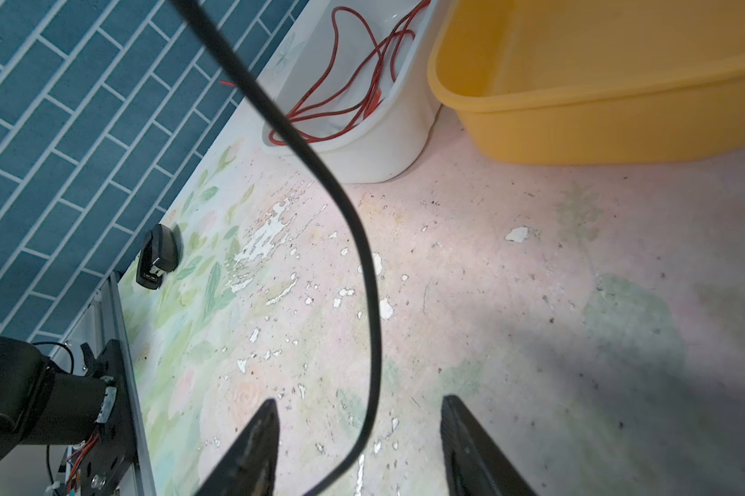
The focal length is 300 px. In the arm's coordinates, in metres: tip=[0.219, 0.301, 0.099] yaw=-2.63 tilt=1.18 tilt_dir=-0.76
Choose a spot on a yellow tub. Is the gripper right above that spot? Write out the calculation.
Yellow tub: at (599, 59)
Spot straight below the gripper: (455, 433)
Offset right in the picture ~ 0.133 m
Offset up in the picture ~ 0.184 m
Picture right, in the arm's axes = (cos(yaw), sin(yaw)) = (cos(-2.63), sin(-2.63)) = (-0.872, -0.490)
Picture up, in the arm's axes = (-sin(yaw), cos(yaw)) = (0.490, -0.872)
Move = offset right * picture right + offset up * picture up = 0.133 * (-0.872, -0.490) + 0.184 * (0.490, -0.872) = (-0.026, -0.226) m
New position = tip + move = (0.219, 0.301) + (-0.026, -0.226) = (0.193, 0.075) m
Distance to move = sqrt((-0.026)**2 + (-0.226)**2) = 0.227 m
Lined up (within 0.02 m)? 0.227 >= 0.02, so no
